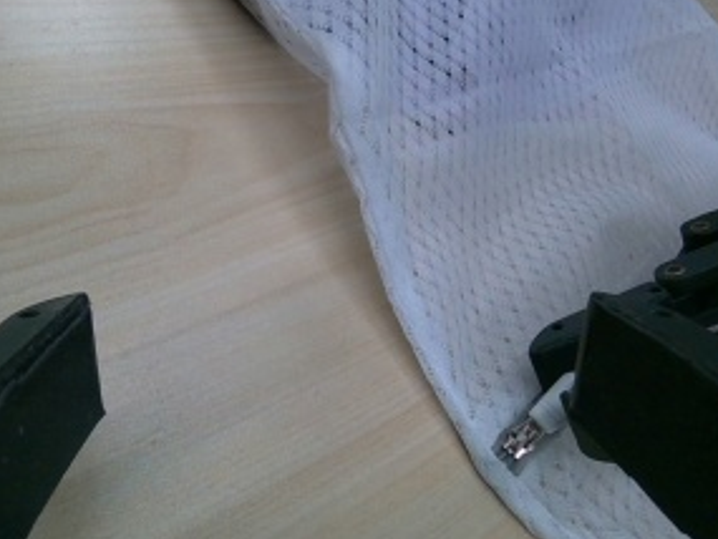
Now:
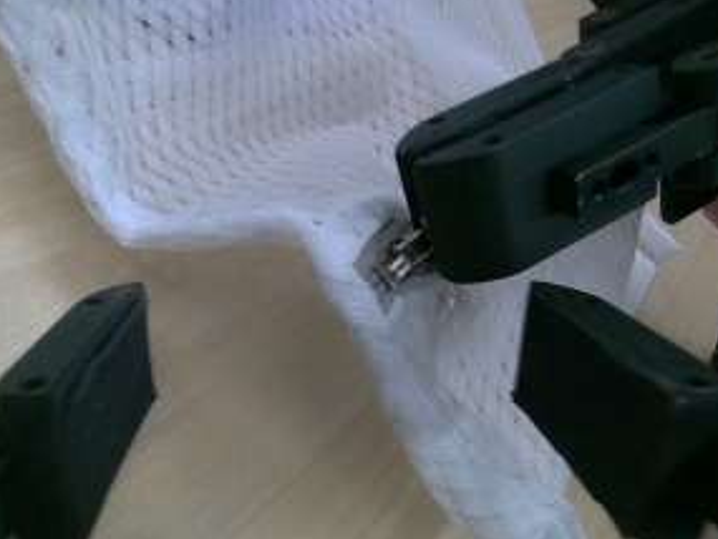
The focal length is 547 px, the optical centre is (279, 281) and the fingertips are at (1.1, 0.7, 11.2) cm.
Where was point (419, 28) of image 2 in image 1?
[637, 115]
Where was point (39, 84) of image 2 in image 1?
[359, 173]
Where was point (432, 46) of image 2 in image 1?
[649, 130]
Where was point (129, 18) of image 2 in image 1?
[406, 120]
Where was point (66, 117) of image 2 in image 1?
[374, 198]
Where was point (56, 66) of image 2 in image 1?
[373, 161]
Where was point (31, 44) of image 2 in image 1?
[359, 146]
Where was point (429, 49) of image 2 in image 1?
[647, 134]
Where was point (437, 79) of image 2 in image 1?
[655, 165]
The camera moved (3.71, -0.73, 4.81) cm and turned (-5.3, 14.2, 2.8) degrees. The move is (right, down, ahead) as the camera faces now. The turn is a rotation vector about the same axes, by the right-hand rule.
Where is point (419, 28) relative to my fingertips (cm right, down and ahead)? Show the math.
Match in image 1: (637, 115)
Lens distortion: too large to triangulate
Estimated depth ~ 22.9 cm
Right of the camera = (x - centre x) * depth / focal length = (419 - 279) * 22.9 / 547 = 5.9 cm
Down from the camera = (y - centre y) * depth / focal length = (28 - 281) * 22.9 / 547 = -10.6 cm
From the fingertips = (right, down, depth) - fingertips = (5.9, -10.6, 22.9) - (1.1, 0.7, 11.2) = (4.8, -11.3, 11.7) cm
Between the fingers? no
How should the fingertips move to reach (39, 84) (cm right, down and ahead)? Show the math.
Match in image 1: (359, 173)
Lens distortion: small
With the camera's turn undone = (359, 173) rotated by (5.3, -14.2, -2.8) degrees = (216, 119)
Parallax in x = 216 - 39 = 177 px
Pixels from centre = 216 - 279 = -63 px
Depth = (focal length * move right - pixels from centre * move ahead) / parallax = (547 * 3.71 - (-63) * 4.81) / 177 = (2029.37 - (-303.03)) / 177 = 2332.4 / 177 = 13.2 cm
Right of the camera = (x - centre x) * depth / focal length = (39 - 279) * 13.2 / 547 = -5.8 cm
Down from the camera = (y - centre y) * depth / focal length = (84 - 281) * 13.2 / 547 = -4.8 cm
From the fingertips = (right, down, depth) - fingertips = (-5.8, -4.8, 13.2) - (1.1, 0.7, 11.2) = (-6.9, -5.5, 2.0) cm
Between the fingers? no
